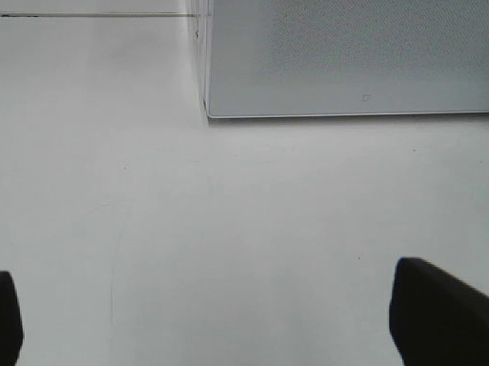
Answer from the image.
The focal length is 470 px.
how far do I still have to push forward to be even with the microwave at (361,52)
About 0.399 meters
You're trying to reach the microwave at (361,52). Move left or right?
Right
